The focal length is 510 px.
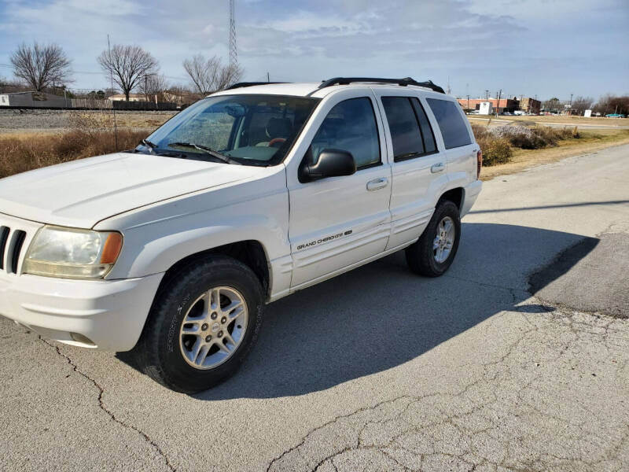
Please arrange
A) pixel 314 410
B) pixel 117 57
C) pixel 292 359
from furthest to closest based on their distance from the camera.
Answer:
pixel 117 57 > pixel 292 359 > pixel 314 410

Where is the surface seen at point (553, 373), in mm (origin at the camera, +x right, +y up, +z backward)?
(1669, -960, -3568)

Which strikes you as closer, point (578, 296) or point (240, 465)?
point (240, 465)

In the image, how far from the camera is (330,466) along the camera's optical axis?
260cm

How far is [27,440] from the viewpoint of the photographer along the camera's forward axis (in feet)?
8.84

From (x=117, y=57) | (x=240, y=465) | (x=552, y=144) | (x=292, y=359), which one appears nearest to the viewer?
(x=240, y=465)

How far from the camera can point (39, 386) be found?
3.18 meters

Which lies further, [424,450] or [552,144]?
[552,144]

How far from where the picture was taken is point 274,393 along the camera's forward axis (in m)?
3.23

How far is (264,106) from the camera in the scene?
4105mm

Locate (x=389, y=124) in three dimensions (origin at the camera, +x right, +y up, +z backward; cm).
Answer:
(66, 97, -446)

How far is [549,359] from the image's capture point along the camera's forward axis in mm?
3758

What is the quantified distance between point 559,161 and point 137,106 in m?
42.1

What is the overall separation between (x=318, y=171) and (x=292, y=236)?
49cm

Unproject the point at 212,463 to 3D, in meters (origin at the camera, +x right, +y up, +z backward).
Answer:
(-0.52, -1.16, -2.60)

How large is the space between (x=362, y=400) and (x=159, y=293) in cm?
140

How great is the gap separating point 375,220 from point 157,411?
225 centimetres

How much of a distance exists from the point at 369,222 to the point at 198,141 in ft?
4.97

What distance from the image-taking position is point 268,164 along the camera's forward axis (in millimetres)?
3502

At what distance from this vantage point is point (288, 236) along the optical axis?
3.54 metres

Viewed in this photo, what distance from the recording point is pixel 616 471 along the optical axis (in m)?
2.62

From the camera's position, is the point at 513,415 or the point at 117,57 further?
the point at 117,57

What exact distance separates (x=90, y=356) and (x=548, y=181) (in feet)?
38.4
